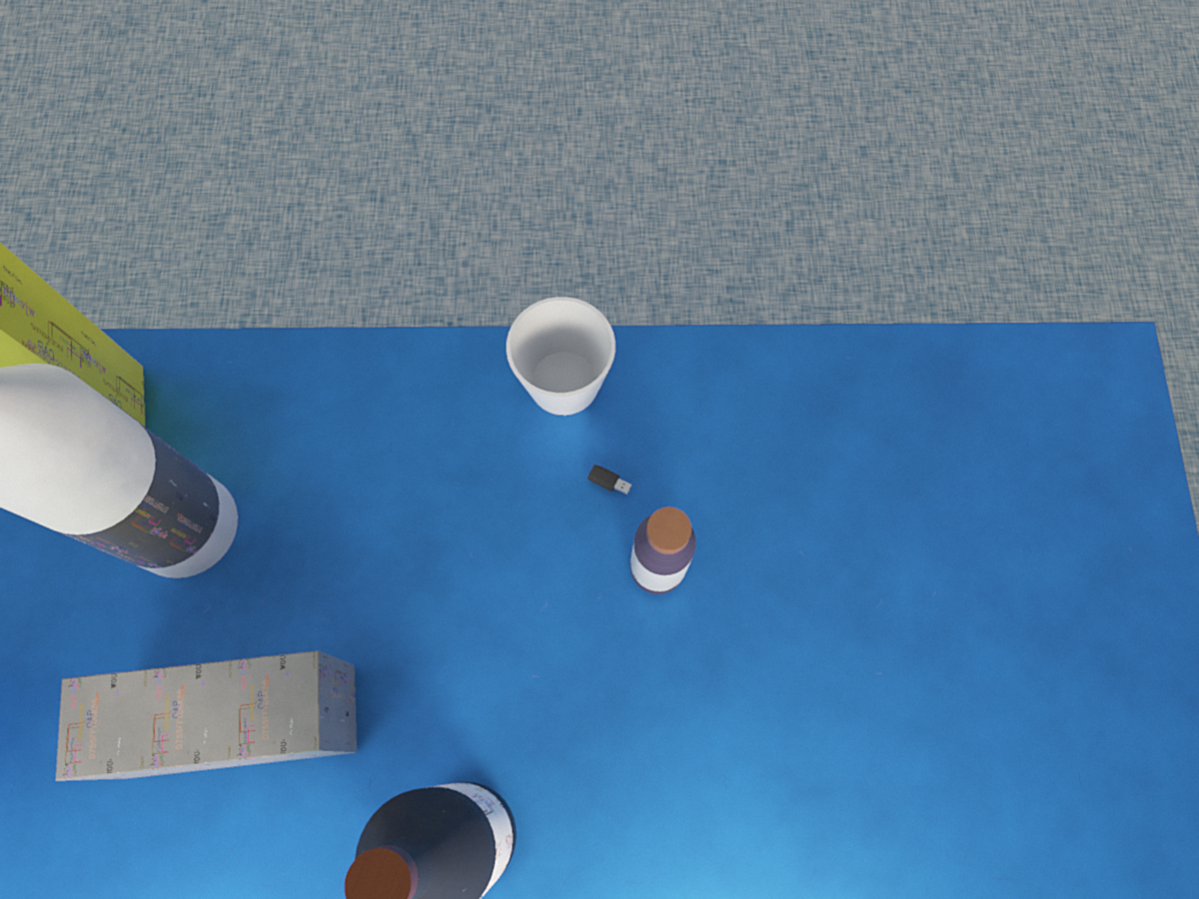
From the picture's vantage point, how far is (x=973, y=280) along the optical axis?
1.668 meters

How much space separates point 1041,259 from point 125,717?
159.2 cm

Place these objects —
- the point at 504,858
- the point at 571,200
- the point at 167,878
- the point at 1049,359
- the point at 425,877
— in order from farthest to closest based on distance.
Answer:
the point at 571,200
the point at 1049,359
the point at 167,878
the point at 504,858
the point at 425,877

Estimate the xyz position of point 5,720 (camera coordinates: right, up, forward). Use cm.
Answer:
(-45.8, -20.9, 74.0)

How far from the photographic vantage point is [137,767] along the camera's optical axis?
2.073 feet

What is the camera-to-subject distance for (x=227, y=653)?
2.481 feet

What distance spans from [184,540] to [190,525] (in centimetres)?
1.4

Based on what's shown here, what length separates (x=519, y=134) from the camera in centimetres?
175.9

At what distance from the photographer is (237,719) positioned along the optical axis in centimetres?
64.1

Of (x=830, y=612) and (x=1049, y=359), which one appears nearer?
(x=830, y=612)

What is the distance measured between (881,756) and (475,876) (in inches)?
13.88

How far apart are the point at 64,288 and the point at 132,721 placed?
1275mm

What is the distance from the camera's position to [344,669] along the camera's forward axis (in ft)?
2.363

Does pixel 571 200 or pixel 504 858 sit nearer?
pixel 504 858

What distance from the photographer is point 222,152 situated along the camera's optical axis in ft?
5.727

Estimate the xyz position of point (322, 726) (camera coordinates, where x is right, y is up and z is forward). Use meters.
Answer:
(-0.187, -0.187, 0.646)

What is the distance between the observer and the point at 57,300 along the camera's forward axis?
2.290ft
